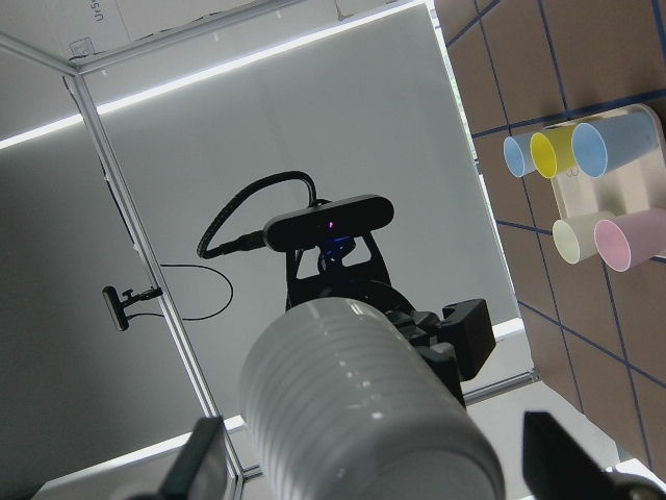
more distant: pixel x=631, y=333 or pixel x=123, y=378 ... pixel x=123, y=378
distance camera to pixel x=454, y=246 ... 2.43m
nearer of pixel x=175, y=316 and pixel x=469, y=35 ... pixel x=469, y=35
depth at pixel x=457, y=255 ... 2.44m
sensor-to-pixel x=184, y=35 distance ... 1.22m
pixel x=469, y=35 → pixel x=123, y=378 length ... 2.20m
